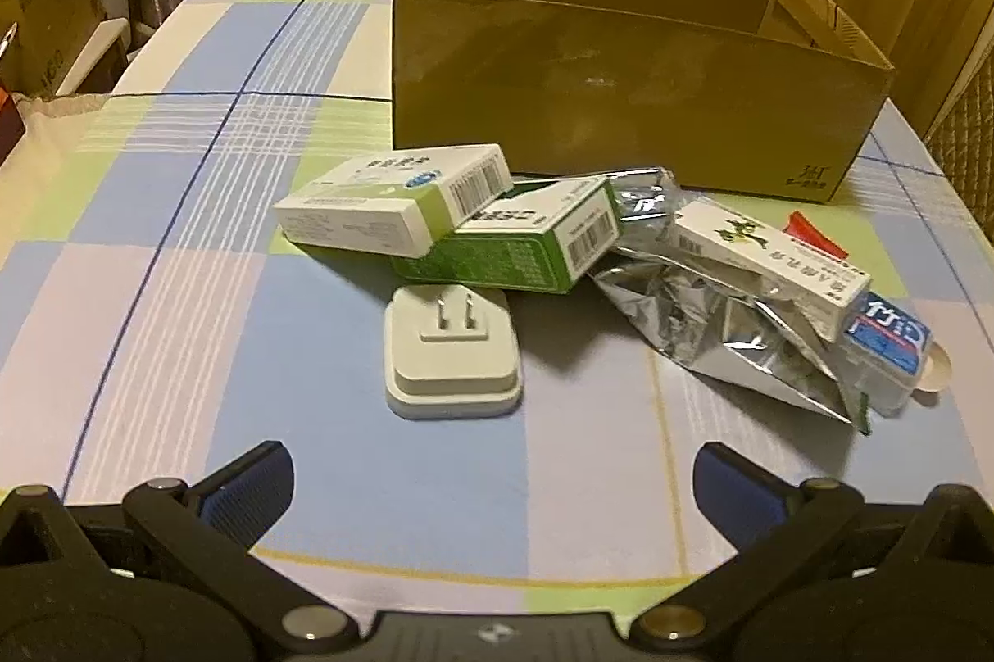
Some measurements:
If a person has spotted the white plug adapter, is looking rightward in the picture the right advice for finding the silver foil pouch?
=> yes
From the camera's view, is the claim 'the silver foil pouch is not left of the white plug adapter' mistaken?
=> no
